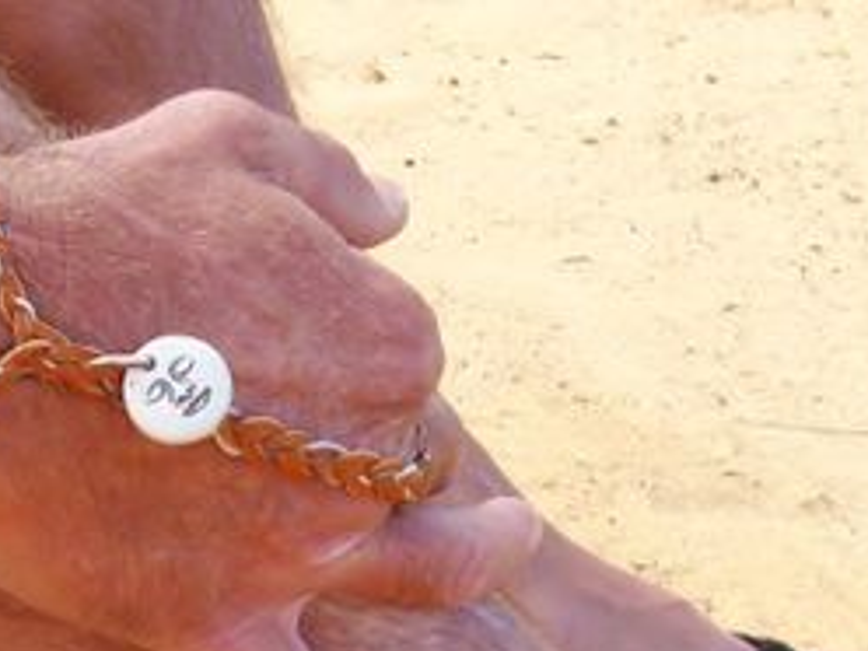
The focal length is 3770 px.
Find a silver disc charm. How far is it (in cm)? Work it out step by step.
Location: (180, 390)
Edges: (159, 442), (197, 341)
Size in the image = sqrt((197 - 159)^2 + (442 - 341)^2) = 108 px
Actual size: about 2.1 cm
Distance from the camera = focal length * actual size / size in the image = 3770 * 2.1 / 108 = 73.3 cm
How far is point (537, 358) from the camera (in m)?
1.360
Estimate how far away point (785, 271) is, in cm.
142.3
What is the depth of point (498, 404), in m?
1.326
